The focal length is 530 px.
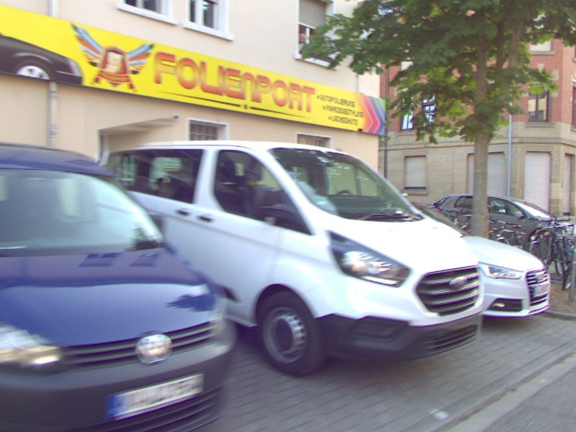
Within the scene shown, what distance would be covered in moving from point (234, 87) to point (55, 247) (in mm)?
8558

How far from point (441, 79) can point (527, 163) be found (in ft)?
68.5

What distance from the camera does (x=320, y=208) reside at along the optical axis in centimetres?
443

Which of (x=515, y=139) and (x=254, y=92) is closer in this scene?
(x=254, y=92)

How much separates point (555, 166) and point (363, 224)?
2874 cm

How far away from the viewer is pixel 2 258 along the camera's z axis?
9.15 ft

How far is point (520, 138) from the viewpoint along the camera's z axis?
96.3ft

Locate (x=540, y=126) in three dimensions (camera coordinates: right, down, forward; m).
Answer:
(12.95, -4.55, 29.45)

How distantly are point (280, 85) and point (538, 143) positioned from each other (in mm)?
21545

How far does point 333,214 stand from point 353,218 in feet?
0.54

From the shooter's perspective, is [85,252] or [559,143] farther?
[559,143]

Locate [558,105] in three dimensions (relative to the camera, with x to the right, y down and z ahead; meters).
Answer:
(13.87, -5.57, 29.51)

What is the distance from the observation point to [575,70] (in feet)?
100

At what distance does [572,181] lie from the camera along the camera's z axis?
31.4 m

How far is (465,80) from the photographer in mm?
10255

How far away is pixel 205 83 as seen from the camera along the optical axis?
10609 millimetres

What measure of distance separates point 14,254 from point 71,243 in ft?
1.37

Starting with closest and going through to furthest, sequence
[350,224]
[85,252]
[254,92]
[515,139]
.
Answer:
[85,252] < [350,224] < [254,92] < [515,139]

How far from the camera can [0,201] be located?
4.83 meters

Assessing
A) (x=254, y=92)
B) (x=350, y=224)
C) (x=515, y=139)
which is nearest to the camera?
(x=350, y=224)

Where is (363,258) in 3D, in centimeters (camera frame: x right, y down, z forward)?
(58, 32, 432)

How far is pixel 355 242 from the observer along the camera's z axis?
416 centimetres

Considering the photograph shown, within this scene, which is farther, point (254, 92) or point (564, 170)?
point (564, 170)
